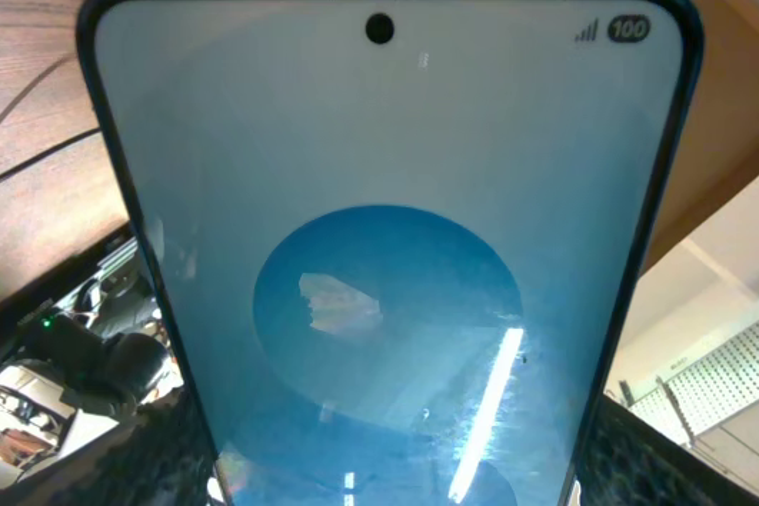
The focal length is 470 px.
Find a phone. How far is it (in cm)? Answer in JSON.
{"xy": [392, 156], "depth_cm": 6.3}
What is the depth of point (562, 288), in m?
0.071
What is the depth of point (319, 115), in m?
0.060
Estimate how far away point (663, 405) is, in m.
2.332
